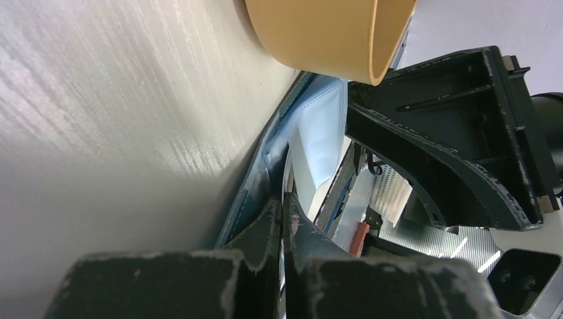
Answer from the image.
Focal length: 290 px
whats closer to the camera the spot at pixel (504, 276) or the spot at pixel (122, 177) The spot at pixel (122, 177)
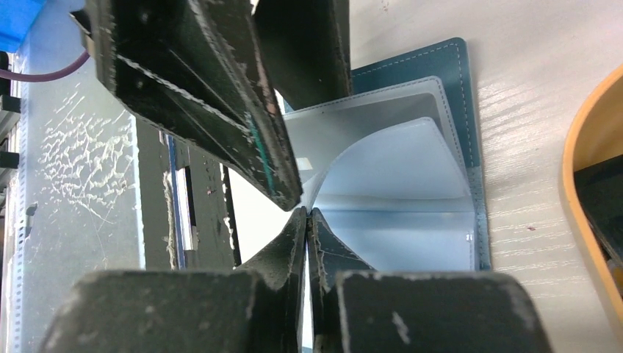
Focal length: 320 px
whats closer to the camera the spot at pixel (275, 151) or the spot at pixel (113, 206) The spot at pixel (275, 151)
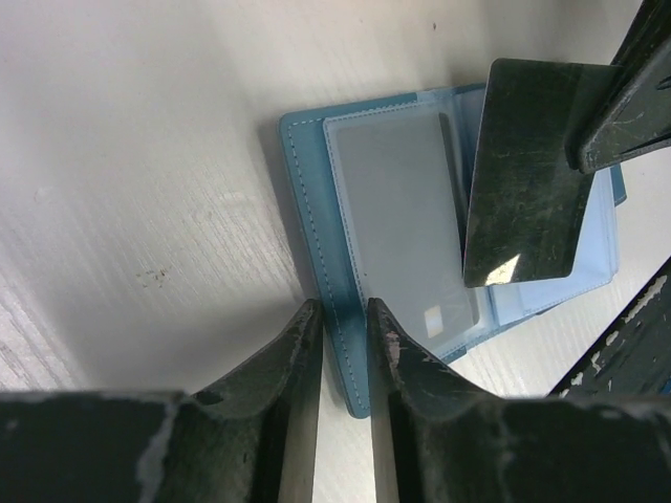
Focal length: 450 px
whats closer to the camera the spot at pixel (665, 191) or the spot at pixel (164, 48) The spot at pixel (164, 48)
